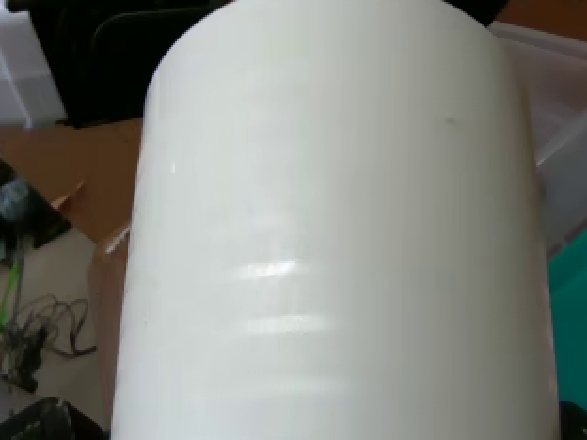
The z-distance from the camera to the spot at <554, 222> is 49.5 cm.
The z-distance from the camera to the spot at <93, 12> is 23.6 cm.
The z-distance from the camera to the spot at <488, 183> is 8.3 cm.
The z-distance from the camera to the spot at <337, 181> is 7.7 cm.
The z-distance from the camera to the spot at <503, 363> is 7.6 cm.
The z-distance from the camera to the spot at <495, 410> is 7.3 cm.
